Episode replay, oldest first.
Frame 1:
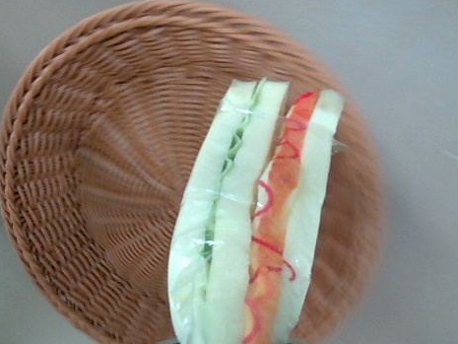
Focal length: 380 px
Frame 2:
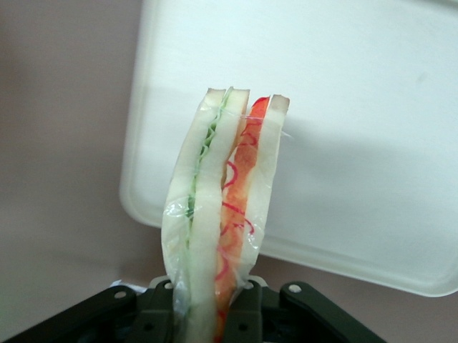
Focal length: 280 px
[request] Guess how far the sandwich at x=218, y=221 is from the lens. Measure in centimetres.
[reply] Around 11 cm
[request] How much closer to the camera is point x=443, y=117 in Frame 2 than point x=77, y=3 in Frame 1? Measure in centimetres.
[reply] 7 cm
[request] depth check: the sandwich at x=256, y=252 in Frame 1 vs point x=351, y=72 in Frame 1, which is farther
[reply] Point x=351, y=72 in Frame 1
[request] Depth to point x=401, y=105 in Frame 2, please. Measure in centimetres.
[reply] Around 25 cm
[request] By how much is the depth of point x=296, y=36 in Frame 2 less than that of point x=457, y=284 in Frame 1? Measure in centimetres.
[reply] 7 cm
